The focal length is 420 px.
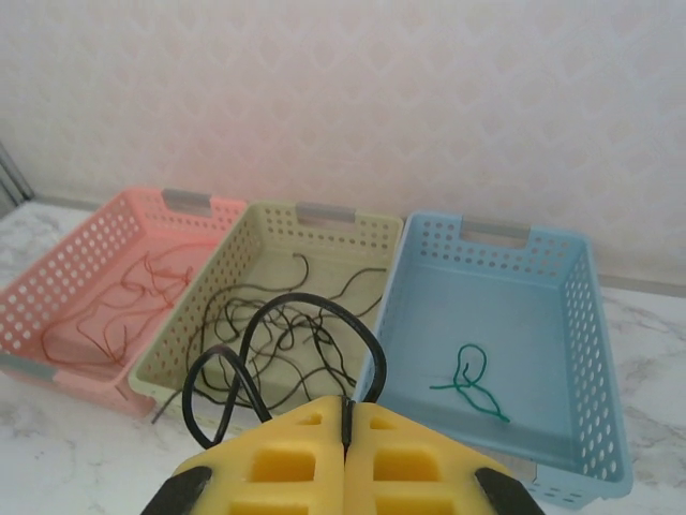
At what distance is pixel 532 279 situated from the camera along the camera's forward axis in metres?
0.537

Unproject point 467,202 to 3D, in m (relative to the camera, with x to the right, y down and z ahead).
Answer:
(0.162, -0.076, 0.551)

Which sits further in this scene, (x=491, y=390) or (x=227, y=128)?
(x=227, y=128)

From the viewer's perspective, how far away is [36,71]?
59.5cm

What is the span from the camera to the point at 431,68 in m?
0.446

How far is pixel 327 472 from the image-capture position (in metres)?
0.063

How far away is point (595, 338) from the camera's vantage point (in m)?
0.401

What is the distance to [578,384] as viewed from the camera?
415mm

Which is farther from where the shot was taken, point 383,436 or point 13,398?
point 13,398

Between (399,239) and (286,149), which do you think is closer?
(399,239)

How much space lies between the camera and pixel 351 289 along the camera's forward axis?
551 mm

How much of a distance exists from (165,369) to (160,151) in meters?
0.356

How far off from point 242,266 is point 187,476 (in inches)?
20.12

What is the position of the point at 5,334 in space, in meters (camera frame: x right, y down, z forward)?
(-0.385, 0.084, 0.479)

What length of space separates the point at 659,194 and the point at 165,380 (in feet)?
1.898

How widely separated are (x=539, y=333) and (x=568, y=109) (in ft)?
0.808

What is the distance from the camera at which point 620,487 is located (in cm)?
29.5

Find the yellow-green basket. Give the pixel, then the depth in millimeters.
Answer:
(354, 227), 556 millimeters

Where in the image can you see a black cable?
(309, 297)
